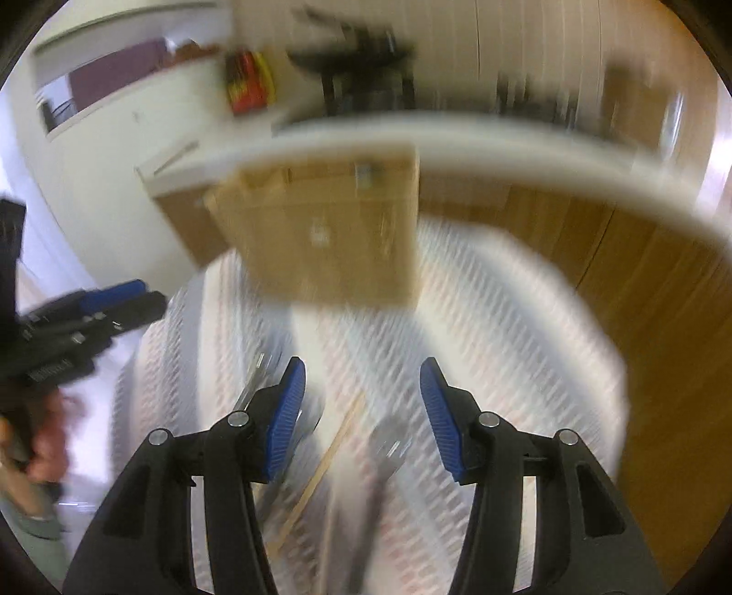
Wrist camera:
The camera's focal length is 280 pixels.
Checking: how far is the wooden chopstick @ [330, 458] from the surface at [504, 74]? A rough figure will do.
41 in
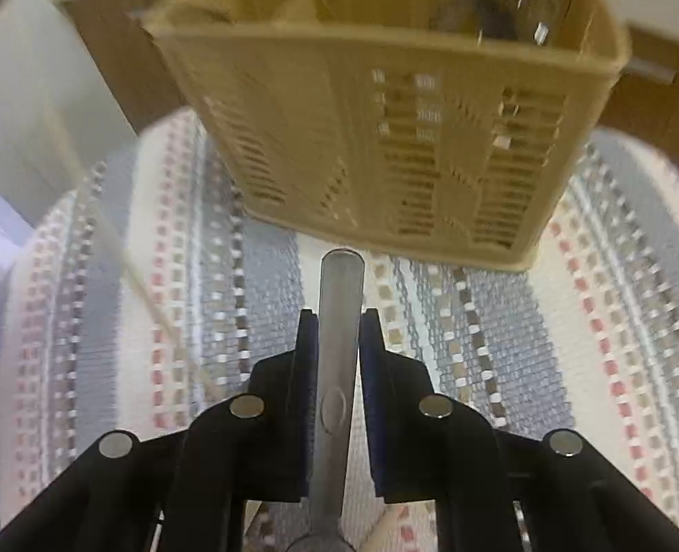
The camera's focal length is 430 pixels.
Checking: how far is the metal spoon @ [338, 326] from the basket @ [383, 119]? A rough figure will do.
3 in
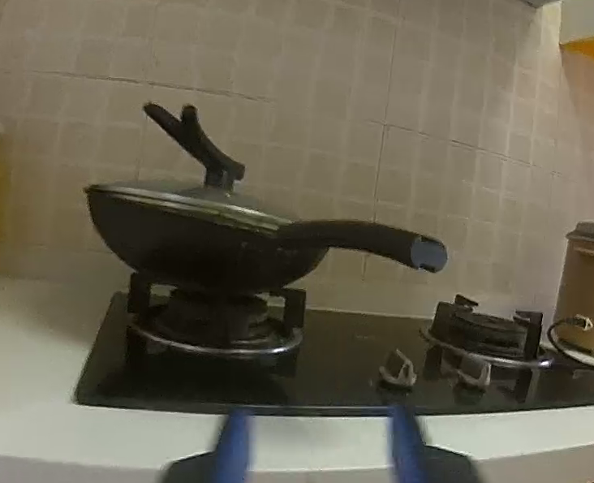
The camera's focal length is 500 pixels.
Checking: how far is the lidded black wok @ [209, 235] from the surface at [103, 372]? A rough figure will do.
6 in
